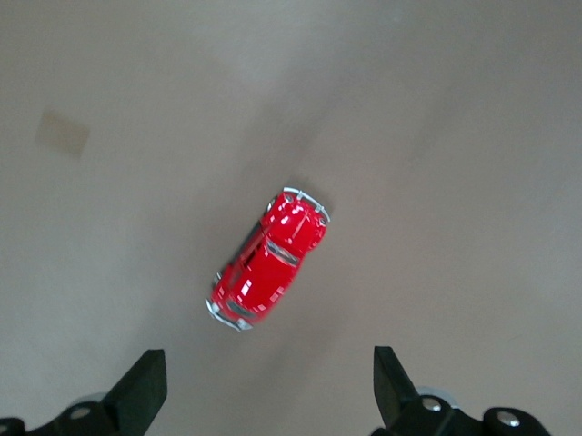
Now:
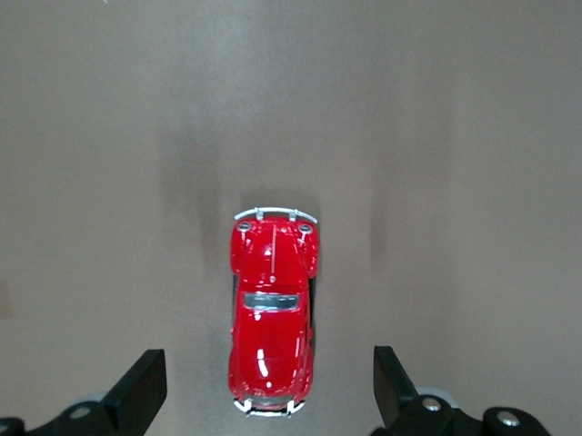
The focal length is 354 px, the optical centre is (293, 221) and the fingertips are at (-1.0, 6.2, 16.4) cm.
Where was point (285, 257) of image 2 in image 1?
[304, 233]
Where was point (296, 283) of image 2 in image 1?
[301, 252]
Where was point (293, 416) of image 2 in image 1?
[240, 331]
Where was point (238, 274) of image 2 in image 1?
[267, 226]
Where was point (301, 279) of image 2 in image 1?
[304, 251]
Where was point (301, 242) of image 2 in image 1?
[316, 229]
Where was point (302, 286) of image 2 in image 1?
[303, 255]
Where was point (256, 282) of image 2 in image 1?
[279, 238]
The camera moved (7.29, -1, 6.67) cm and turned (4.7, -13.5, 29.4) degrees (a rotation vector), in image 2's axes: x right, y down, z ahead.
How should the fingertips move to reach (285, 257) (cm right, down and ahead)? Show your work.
Match in image 1: (304, 233)
Lens distortion: small
Without the rotation = (304, 233) rotated by (-4.7, 13.5, -29.4) degrees = (399, 233)
Shift in x = 399 − 285 = 114 px
Pixels from centre = 399 − 293 = 106 px
Depth = (focal length × move right − pixels from centre × move ahead) / shift = (354 × 7.29 − 106 × 6.67) / 114 = (2580.66 − 707.02) / 114 = 1873.64 / 114 = 16.4 cm
Right of the camera = (x − centre x) × depth / focal length = (285 − 293) × 16.4 / 354 = -0.4 cm
Down from the camera = (y − centre y) × depth / focal length = (257 − 221) × 16.4 / 354 = 1.7 cm
From the fingertips = (right, down, depth) − fingertips = (-0.4, 1.7, 16.4) − (-1.0, 6.2, 16.4) = (0.6, -4.5, 0.0) cm
If I closed now, would that point be between the fingertips? no
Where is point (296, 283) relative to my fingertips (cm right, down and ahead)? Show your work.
Match in image 1: (301, 252)
Lens distortion: small
Without the rotation = (301, 252) rotated by (-4.7, 13.5, -29.4) degrees = (406, 252)
Shift in x = 406 − 296 = 110 px
Pixels from centre = 406 − 293 = 113 px
Depth = (focal length × move right − pixels from centre × move ahead) / shift = (354 × 7.29 − 113 × 6.67) / 110 = (2580.66 − 753.71) / 110 = 1826.95 / 110 = 16.6 cm
Right of the camera = (x − centre x) × depth / focal length = (296 − 293) × 16.6 / 354 = 0.1 cm
Down from the camera = (y − centre y) × depth / focal length = (283 − 221) × 16.6 / 354 = 2.9 cm
From the fingertips = (right, down, depth) − fingertips = (0.1, 2.9, 16.6) − (-1.0, 6.2, 16.4) = (1.1, -3.3, 0.2) cm
If I closed now, would that point be between the fingertips? no
